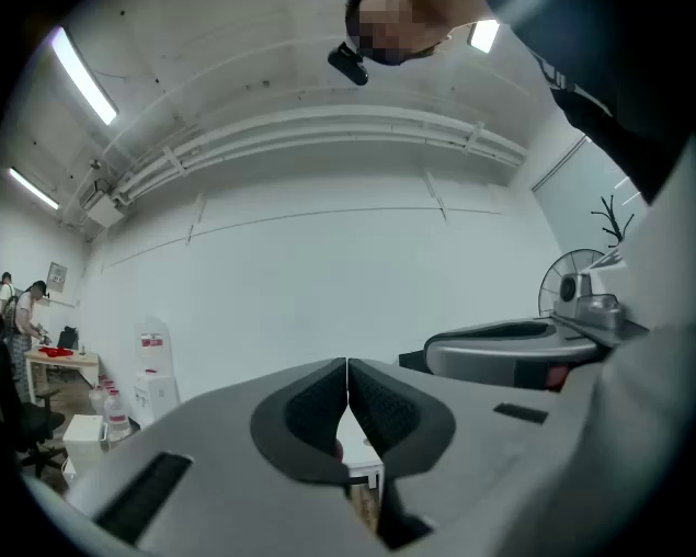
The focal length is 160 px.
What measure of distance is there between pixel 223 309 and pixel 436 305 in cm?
159.1

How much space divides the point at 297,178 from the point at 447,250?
5.168 feet

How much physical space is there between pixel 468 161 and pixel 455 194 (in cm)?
93.3

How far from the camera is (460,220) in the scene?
138.6 centimetres

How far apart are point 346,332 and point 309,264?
1.808ft

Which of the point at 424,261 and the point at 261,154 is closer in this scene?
the point at 424,261

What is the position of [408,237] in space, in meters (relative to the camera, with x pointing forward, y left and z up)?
(1.294, -0.496, 0.338)

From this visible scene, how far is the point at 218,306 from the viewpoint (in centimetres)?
105.4

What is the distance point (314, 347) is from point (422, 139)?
204.3 centimetres

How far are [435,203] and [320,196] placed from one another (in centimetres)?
111.0

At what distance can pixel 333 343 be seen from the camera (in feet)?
3.373

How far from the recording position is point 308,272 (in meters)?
1.171

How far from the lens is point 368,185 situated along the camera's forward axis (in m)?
1.475

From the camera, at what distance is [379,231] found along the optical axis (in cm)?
129.8

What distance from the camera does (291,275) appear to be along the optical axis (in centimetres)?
115.8

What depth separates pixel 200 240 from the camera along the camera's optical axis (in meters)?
1.209

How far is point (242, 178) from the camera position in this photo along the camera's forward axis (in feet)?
4.830

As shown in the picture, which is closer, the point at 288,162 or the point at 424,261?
the point at 424,261

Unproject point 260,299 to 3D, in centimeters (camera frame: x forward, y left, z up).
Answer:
(109.4, 62.7, -15.4)

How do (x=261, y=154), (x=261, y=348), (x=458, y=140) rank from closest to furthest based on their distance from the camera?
(x=261, y=348) < (x=458, y=140) < (x=261, y=154)

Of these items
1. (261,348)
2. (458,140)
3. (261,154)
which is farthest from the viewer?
(261,154)

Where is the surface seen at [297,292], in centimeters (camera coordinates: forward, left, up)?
(112.4, 35.3, -9.6)

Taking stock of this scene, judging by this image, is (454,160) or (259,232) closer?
(259,232)
